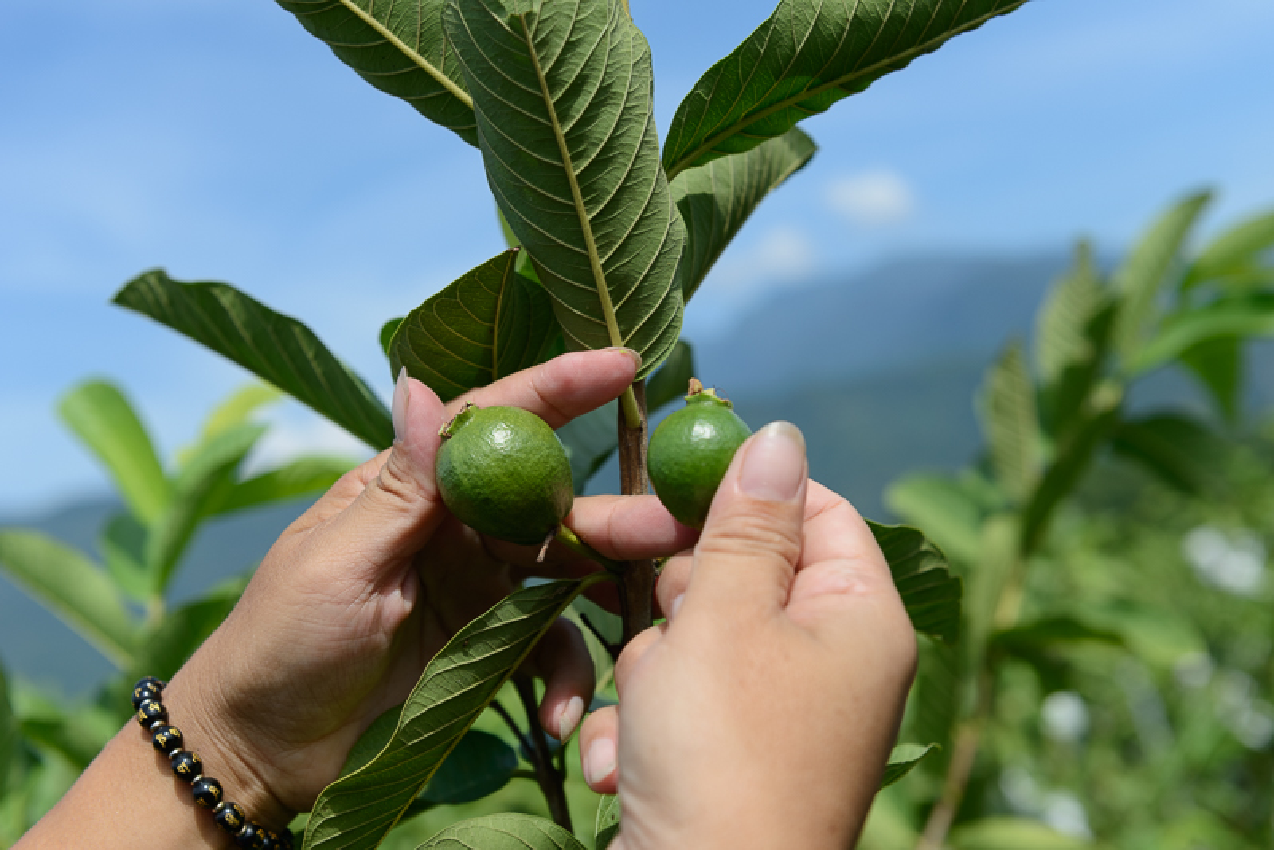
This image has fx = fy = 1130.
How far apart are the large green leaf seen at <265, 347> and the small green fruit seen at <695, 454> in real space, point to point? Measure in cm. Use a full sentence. The actual distance between the large green leaf seen at <265, 347> and the small green fruit seen at <695, 454> is close to 14.6 centimeters.
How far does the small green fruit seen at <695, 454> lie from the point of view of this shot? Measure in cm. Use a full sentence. The small green fruit seen at <695, 454> lies at roughly 24.4 centimeters from the camera.
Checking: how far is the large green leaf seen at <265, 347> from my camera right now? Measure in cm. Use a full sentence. The large green leaf seen at <265, 347> lies at roughly 32.4 centimeters from the camera.
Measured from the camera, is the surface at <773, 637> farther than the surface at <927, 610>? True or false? false
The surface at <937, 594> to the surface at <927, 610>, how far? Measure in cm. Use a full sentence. The 3D distance between the surface at <937, 594> and the surface at <927, 610> comes to 0.9 centimeters.
